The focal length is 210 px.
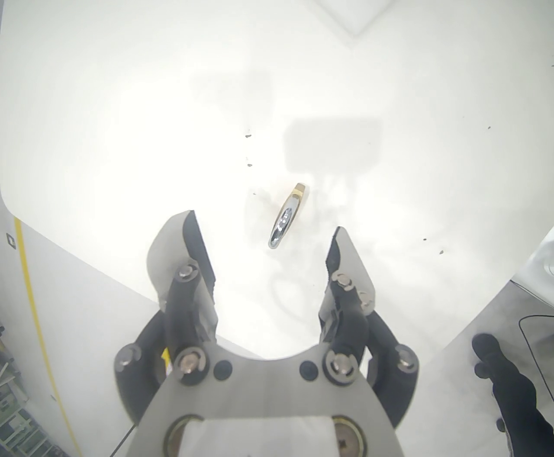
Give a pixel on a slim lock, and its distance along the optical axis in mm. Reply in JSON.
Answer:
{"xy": [286, 216], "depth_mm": 125}

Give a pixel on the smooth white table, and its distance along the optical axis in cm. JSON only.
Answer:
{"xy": [389, 86], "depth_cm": 13.6}

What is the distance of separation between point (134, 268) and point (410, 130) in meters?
0.309

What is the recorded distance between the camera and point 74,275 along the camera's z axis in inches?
55.31

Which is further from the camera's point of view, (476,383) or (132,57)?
(476,383)

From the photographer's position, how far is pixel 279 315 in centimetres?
21.9

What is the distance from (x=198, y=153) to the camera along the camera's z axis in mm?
183

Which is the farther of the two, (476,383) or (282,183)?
(476,383)

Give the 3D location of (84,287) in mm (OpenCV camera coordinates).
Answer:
(-1333, 430, 1421)

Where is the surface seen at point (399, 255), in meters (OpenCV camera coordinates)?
(0.110, 0.023, 0.172)

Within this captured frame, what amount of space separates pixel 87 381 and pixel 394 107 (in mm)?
3105

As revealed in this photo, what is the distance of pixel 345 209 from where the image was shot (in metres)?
0.170

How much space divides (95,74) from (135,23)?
0.063 metres

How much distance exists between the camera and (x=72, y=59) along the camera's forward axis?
18.0 centimetres

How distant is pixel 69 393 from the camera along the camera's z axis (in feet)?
7.239

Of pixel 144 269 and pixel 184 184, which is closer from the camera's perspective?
pixel 184 184

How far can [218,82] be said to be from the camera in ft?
0.525

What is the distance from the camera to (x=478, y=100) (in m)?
0.126

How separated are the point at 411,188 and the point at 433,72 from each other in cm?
7.9
